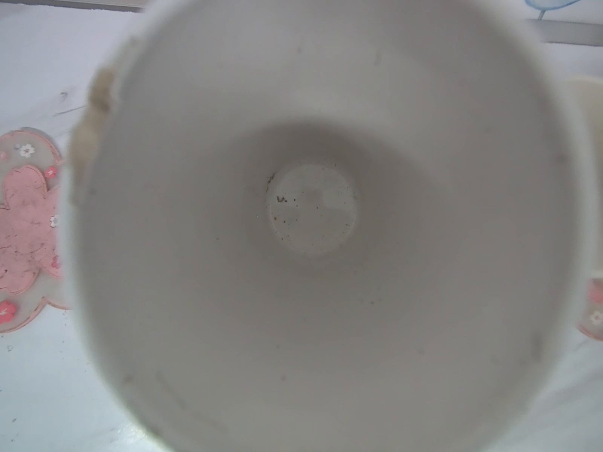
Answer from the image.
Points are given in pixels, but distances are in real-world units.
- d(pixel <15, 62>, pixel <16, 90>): 24 mm
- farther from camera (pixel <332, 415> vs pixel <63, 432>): pixel <63, 432>
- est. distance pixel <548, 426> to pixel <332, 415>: 264 mm
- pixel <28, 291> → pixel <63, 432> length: 110 mm
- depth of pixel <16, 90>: 220 mm
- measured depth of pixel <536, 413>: 209 mm
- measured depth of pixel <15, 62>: 221 mm
